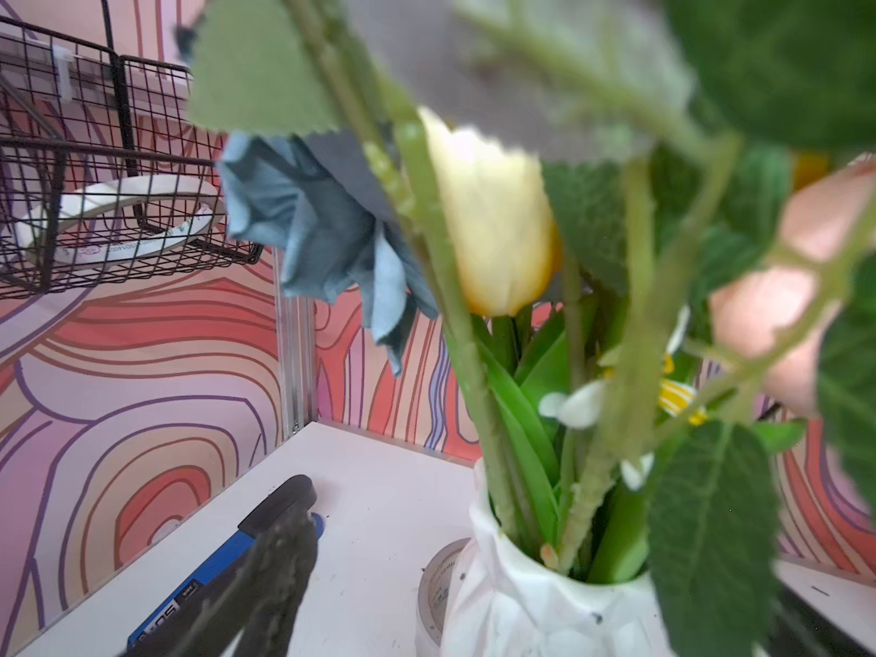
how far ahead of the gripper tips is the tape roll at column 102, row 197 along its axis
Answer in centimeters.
Close to 11.8 centimeters.
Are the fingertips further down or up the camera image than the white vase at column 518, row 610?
In the camera image, the fingertips appear further up.
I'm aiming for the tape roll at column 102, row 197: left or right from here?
From what I can see, left.
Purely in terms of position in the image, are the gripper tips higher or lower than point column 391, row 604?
The gripper tips are higher in the image.
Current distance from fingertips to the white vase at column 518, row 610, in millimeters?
The gap is 34 millimeters.
